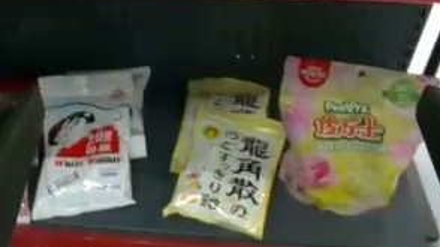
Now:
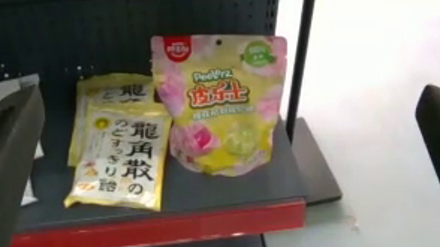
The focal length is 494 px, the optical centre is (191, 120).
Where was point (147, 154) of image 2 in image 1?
[255, 175]
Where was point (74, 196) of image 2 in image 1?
[173, 207]
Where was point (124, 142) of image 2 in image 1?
[232, 158]
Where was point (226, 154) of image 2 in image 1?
[343, 192]
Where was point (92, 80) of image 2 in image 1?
[203, 81]
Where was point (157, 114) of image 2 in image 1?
[270, 131]
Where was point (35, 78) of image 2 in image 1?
[146, 71]
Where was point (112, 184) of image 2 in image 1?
[215, 202]
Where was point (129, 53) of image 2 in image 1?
[247, 59]
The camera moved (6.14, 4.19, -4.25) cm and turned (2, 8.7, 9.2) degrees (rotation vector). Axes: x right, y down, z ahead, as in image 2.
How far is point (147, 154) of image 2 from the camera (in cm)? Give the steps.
Match in image 1: (255, 175)
Lens distortion: small
Without the rotation = (255, 175) rotated by (-2, -8.7, -9.2) degrees = (189, 187)
Disparity in x = 189 − 147 = 42 px
Pixels from centre = 189 − 191 = -2 px
Depth = (focal length × move right − pixels from centre × move ahead) / disparity = (494 × 6.14 − (-2) × (-4.25)) / 42 = (3033.16 − 8.5) / 42 = 3024.66 / 42 = 72.0 cm
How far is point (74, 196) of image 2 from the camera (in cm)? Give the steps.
Match in image 1: (173, 207)
Lens distortion: small
Without the rotation = (173, 207) rotated by (-2, -8.7, -9.2) degrees = (113, 234)
Disparity in x = 113 − 74 = 39 px
Pixels from centre = 113 − 191 = -78 px
Depth = (focal length × move right − pixels from centre × move ahead) / disparity = (494 × 6.14 − (-78) × (-4.25)) / 39 = (3033.16 − 331.5) / 39 = 2701.66 / 39 = 69.3 cm
